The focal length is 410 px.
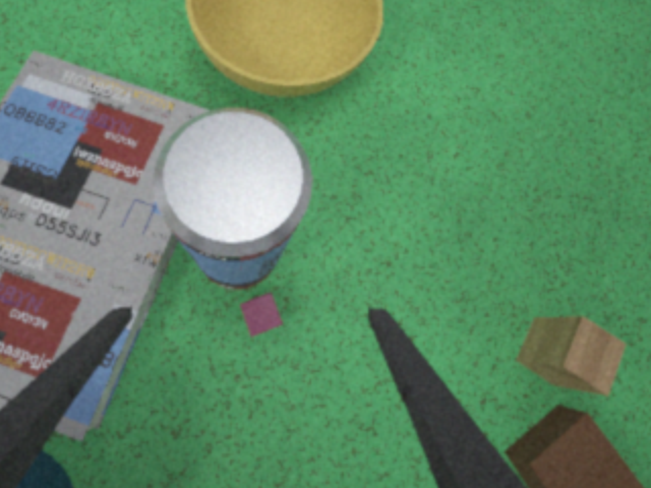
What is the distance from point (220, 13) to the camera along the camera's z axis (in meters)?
0.270

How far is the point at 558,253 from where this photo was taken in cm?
30.1

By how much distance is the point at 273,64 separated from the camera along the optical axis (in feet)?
0.930

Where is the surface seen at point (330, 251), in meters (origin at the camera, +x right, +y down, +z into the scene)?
(0.002, 0.003, 0.271)

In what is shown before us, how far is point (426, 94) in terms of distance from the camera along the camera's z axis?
307mm

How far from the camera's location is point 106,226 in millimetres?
221

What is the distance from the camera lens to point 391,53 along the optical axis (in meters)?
0.308

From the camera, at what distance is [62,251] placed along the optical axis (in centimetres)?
21.4

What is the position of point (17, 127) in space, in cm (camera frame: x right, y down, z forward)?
(-18.5, -7.0, 22.0)

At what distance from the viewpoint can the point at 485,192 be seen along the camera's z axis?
30.0 cm

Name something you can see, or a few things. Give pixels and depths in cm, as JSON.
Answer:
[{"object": "block", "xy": [572, 354], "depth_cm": 24.5}, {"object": "bowl", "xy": [283, 9], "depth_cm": 29.3}, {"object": "book", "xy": [33, 242], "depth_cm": 21.2}, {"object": "cube", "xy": [261, 314], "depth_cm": 23.6}, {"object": "can", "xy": [232, 192], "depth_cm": 12.9}]
